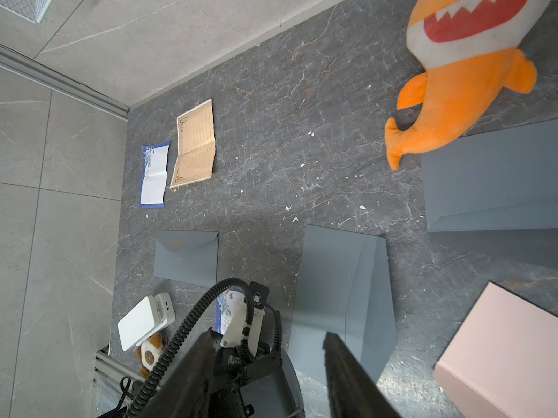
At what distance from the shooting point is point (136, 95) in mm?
726

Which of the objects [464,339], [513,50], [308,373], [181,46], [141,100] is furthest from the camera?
[141,100]

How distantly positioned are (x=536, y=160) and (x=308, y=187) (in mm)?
273

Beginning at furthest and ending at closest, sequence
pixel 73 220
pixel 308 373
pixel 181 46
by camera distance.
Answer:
pixel 73 220, pixel 181 46, pixel 308 373

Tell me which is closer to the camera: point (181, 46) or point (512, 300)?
point (512, 300)

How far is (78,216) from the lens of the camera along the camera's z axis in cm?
66.9

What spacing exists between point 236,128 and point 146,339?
487 mm

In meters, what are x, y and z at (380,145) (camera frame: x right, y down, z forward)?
(0.151, -0.088, 0.353)

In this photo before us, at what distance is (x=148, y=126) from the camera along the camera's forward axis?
674mm

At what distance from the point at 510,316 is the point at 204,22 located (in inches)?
26.17

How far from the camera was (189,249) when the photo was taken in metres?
0.532

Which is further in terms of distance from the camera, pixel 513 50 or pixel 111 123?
pixel 111 123

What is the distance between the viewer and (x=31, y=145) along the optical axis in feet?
1.934

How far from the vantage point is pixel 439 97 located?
0.920 feet

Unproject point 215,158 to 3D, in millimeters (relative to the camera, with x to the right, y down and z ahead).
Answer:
(-143, -106, 522)

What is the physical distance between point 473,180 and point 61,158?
3.039ft

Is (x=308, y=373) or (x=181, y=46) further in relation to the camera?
(x=181, y=46)

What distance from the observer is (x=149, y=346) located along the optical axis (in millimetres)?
511

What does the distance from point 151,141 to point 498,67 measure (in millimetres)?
719

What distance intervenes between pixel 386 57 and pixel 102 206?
0.834 meters

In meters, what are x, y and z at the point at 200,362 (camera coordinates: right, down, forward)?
(-0.026, 0.047, 0.075)

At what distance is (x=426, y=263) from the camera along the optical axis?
31.0cm

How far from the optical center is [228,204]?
0.488m
